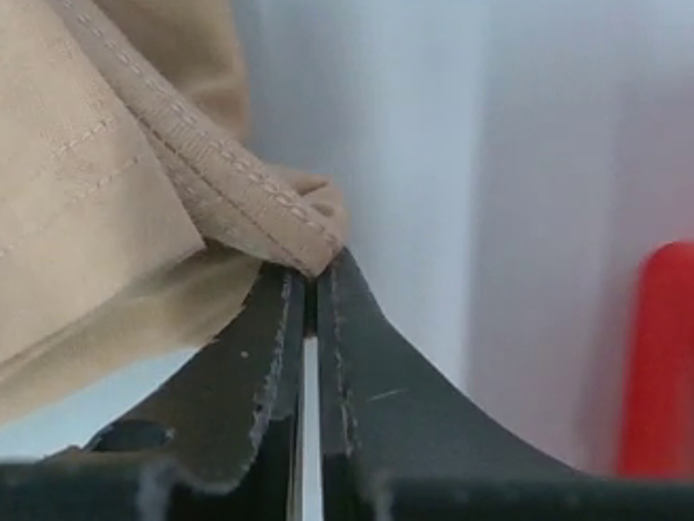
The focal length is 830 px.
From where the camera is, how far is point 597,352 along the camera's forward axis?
0.197 metres

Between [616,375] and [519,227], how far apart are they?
43mm

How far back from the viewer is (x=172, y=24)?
0.170 metres

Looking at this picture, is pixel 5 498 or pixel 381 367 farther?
pixel 381 367

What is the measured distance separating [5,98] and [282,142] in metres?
0.063

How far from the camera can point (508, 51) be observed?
0.635 ft

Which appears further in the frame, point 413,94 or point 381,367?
point 413,94

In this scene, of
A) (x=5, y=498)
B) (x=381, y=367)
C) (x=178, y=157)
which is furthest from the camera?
(x=178, y=157)

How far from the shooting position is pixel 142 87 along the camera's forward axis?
15.1 cm

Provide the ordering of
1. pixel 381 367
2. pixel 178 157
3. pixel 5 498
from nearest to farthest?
pixel 5 498 < pixel 381 367 < pixel 178 157

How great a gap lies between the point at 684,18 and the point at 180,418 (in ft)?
0.521

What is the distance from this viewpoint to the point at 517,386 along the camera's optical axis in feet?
0.644

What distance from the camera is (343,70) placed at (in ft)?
0.627

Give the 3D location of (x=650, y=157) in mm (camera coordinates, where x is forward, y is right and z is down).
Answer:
(193, 70, -24)

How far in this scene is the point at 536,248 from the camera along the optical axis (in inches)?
7.67

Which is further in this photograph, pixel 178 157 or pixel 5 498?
pixel 178 157

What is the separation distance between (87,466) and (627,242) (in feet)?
0.575

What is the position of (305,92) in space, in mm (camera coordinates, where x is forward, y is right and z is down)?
(190, -10, -40)

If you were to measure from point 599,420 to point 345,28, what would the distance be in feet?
0.361

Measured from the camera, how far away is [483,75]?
193mm

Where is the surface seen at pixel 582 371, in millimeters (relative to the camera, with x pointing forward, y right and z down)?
(197, 56, 26)

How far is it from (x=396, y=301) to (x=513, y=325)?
0.092 feet

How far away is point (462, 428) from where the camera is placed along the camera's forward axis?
0.086m
